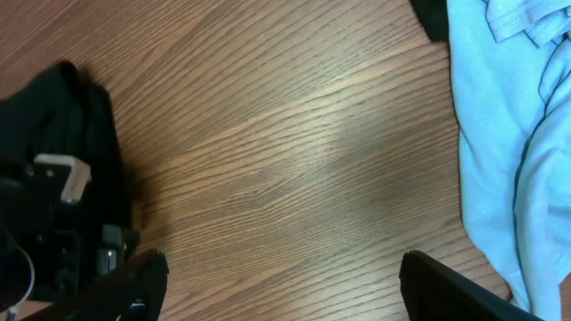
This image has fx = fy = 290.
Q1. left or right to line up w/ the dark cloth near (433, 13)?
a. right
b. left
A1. a.

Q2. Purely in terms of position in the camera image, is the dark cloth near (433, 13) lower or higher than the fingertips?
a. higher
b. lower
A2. a.

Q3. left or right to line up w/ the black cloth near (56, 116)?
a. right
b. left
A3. b.

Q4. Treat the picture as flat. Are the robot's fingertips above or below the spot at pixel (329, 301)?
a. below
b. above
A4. b.

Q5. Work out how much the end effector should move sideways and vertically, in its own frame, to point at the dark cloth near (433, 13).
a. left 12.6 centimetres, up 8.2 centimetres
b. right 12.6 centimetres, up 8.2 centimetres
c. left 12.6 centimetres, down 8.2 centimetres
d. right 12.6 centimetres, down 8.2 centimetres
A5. b.

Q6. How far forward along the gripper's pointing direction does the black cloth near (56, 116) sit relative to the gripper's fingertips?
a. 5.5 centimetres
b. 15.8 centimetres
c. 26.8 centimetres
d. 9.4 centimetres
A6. c.

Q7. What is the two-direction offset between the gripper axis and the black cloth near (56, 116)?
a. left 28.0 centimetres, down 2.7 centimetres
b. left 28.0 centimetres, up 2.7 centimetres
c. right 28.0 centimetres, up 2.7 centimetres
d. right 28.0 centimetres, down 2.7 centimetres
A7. a.

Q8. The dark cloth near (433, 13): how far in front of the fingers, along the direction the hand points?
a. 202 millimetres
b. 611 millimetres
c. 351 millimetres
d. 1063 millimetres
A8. a.

